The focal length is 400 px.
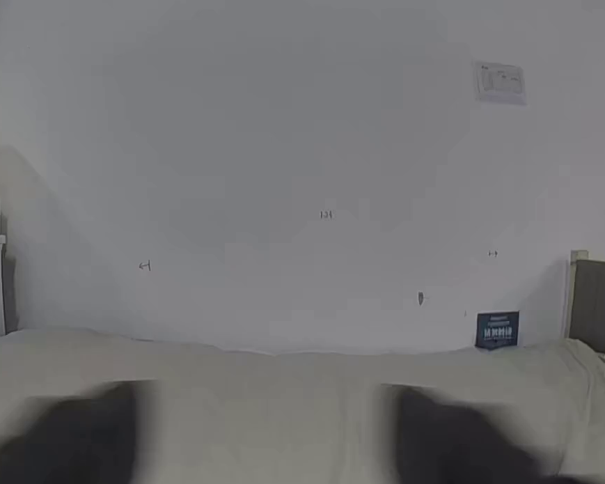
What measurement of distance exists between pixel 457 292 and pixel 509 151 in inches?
21.67

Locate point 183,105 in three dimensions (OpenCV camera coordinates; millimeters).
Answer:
(-425, -491, 1316)

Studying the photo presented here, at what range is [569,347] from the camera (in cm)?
109.8

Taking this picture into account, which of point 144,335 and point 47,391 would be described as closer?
point 47,391

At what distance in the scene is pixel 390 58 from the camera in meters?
1.307

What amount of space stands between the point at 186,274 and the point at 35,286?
0.677 meters

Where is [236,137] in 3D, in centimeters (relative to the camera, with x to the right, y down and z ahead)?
(-22.7, -36.2, 131.9)

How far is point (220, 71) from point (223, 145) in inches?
11.10

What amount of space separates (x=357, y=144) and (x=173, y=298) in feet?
2.752

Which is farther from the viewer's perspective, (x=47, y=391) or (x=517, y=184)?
(x=517, y=184)

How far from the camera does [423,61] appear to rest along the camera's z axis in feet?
4.288

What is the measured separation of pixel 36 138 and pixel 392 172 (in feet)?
4.613

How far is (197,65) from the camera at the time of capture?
51.54 inches

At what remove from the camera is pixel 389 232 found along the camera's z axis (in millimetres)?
1325

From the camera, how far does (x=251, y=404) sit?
83.6cm

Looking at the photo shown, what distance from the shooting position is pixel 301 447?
0.657 m

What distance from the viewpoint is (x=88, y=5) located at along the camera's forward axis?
1.301 metres

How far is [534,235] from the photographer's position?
51.96 inches

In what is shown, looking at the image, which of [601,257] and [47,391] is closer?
[47,391]

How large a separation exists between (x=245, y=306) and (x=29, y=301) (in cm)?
92.1

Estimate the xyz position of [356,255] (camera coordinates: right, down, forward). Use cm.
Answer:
(18.4, 4.8, 132.8)
